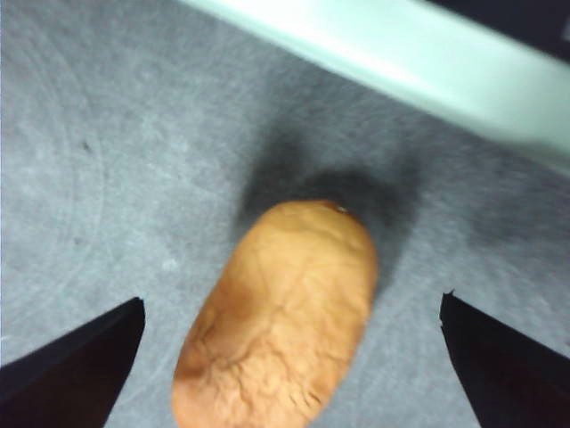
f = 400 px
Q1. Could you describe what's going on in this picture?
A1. An oblong, wrinkled orange-brown object that looks like a potato or a bread roll lies on a mottled grey surface. Two dark gripper tips poke in from the lower left and right corners, on either side of it. A pale greenish-white edge with something dark beyond it runs across the upper right.

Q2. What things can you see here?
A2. A potato- or roll-like object, two dark gripper tips, a grey surface, a pale greenish edge and a dark area beyond it.

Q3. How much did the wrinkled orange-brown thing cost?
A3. The photo gives no way to tell what it cost.

Q4. Where is the potato at (280, 316) left-right relative to the gripper fingers, and how far, in meters? Answer in JSON. Positive means right.
A4. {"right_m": -0.004}

Q5. What's the range from the camera to the potato at (280, 316), in meters? Answer in JSON.
A5. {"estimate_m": 0.114}

